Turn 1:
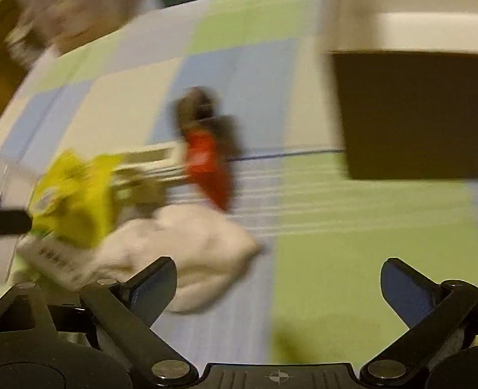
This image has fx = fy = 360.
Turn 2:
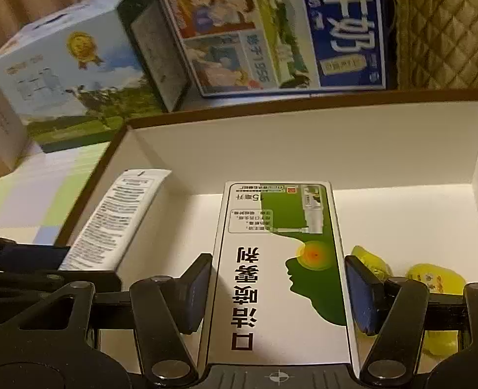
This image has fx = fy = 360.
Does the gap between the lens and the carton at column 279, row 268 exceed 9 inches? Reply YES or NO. NO
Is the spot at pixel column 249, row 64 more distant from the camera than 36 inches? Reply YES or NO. NO
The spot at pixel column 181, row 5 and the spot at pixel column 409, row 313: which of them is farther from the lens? The spot at pixel column 181, row 5
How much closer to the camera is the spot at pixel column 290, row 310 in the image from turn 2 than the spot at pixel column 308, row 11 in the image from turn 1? 12.3 inches
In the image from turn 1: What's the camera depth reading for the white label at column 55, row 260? Approximately 10.7 inches
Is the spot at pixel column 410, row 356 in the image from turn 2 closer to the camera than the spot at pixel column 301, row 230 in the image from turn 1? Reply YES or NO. YES
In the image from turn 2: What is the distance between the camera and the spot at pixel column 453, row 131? Approximately 10.8 inches
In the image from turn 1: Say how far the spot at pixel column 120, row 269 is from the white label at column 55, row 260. Approximately 2.8 inches
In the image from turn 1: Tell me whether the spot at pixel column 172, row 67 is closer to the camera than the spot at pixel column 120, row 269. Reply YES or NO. NO
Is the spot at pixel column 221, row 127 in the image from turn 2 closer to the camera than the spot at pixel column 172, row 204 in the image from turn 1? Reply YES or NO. NO
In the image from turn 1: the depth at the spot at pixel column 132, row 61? Approximately 19.1 inches
